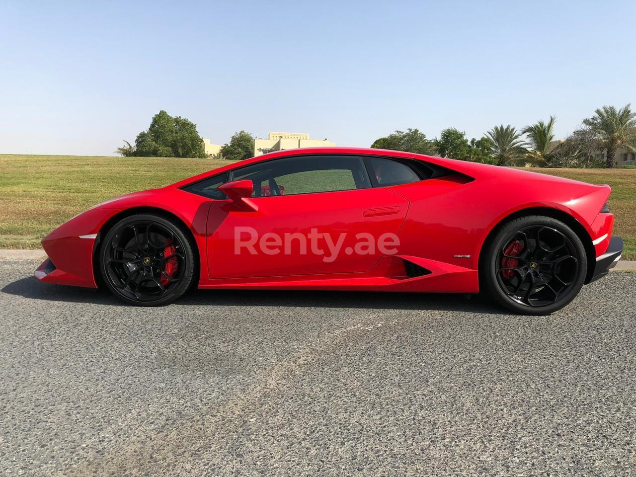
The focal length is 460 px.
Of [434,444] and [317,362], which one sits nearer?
[434,444]

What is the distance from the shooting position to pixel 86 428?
183 cm

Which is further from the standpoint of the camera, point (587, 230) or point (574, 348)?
point (587, 230)

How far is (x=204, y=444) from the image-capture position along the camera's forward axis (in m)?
1.73

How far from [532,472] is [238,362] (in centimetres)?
145

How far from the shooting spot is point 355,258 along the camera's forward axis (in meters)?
3.28

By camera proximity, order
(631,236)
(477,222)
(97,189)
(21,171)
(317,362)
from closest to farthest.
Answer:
(317,362)
(477,222)
(631,236)
(97,189)
(21,171)

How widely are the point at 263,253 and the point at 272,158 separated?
754 millimetres

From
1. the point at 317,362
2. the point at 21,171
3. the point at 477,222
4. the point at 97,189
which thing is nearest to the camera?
the point at 317,362

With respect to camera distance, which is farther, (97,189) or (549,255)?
(97,189)

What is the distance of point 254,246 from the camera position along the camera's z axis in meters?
3.30

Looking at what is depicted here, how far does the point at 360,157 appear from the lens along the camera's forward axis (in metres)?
3.51

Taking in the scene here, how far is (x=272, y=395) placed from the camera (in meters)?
2.10

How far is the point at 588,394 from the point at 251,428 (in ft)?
5.04

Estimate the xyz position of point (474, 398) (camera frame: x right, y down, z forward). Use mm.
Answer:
(707, 723, 2084)

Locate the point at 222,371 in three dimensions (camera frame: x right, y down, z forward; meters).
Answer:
(-0.48, 0.68, 2.35)

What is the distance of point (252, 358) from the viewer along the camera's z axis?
8.21ft

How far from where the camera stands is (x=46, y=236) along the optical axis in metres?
3.62

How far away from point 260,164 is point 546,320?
2339mm

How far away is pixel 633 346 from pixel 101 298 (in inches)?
145

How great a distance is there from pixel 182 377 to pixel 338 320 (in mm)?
1183

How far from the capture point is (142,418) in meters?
1.91

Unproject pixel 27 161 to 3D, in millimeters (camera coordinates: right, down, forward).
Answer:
(-15561, -4106, 24703)
